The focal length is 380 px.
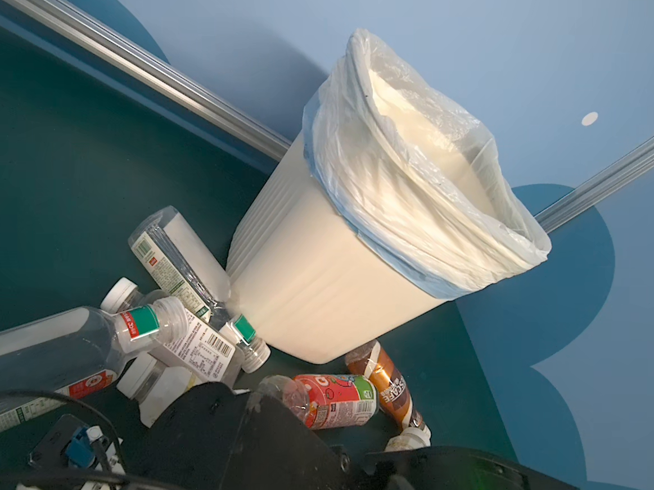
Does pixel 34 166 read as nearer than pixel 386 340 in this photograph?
Yes

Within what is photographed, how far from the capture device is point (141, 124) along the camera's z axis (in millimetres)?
558

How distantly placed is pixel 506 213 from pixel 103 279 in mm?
441

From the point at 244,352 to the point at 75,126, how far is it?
14.21 inches

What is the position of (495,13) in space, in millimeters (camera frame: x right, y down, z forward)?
(234, -308, 631)

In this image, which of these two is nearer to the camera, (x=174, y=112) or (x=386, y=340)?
(x=174, y=112)

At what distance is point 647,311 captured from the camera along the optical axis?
2.571 feet

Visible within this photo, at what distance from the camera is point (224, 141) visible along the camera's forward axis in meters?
0.670

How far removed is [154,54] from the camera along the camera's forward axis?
0.550 m

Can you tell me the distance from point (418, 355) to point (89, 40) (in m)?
0.711

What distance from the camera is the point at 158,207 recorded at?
1.602 feet

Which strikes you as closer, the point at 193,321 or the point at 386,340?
the point at 193,321

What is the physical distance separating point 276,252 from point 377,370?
233 millimetres

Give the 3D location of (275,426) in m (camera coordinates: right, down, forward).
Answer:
(-0.021, 0.068, 0.143)

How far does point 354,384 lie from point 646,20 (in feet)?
2.209

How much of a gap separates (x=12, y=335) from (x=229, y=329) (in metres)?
0.208

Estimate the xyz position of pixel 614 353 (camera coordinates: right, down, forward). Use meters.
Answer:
(0.521, 0.194, 0.789)

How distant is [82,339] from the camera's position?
26.2 centimetres

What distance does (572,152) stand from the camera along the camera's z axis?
33.53 inches

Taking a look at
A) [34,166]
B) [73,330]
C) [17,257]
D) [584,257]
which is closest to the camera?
[73,330]

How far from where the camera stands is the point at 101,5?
1.636 ft

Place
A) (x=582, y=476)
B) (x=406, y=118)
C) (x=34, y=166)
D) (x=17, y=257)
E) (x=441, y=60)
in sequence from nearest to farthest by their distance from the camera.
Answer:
(x=17, y=257)
(x=34, y=166)
(x=406, y=118)
(x=441, y=60)
(x=582, y=476)

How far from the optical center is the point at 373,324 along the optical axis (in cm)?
46.7
